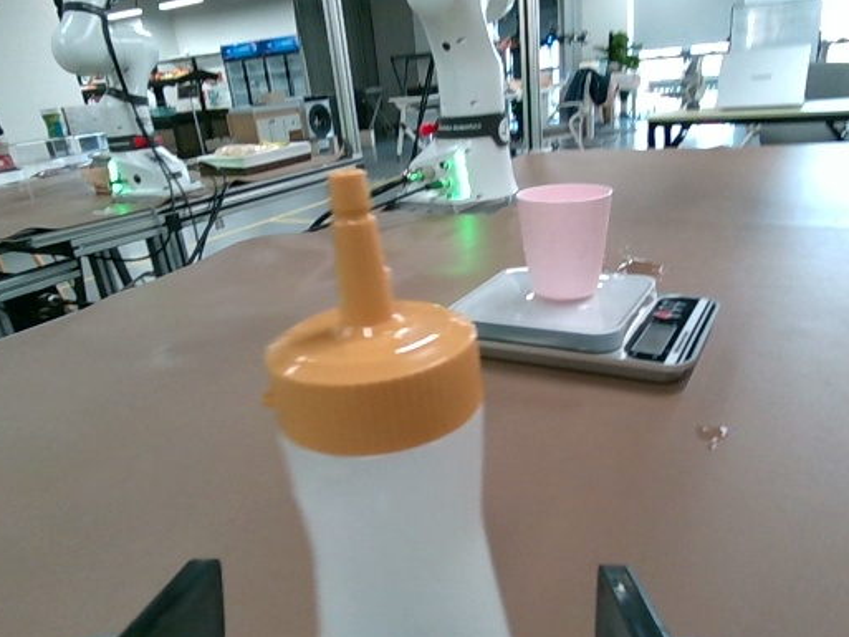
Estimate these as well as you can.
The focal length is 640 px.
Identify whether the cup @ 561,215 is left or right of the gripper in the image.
right

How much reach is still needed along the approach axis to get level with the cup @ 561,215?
329 mm

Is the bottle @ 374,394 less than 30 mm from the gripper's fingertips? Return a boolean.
false

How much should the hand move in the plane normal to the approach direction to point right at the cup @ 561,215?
right: 92 mm; up: 118 mm

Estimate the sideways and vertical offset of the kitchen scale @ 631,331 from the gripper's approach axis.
right: 147 mm; up: 31 mm

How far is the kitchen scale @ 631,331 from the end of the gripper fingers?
362 mm

